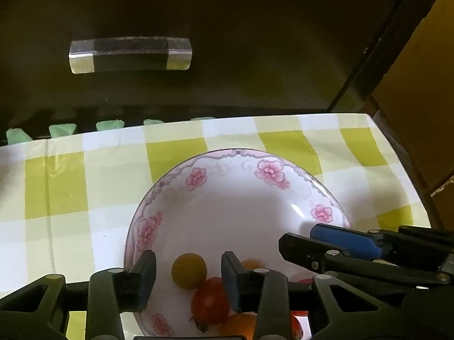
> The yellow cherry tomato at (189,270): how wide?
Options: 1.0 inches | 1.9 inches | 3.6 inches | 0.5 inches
1.0 inches
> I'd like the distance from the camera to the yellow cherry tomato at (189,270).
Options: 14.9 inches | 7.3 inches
7.3 inches
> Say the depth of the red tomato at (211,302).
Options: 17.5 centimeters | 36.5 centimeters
17.5 centimeters
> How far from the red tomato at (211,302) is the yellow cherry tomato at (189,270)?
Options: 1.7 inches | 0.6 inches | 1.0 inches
1.0 inches
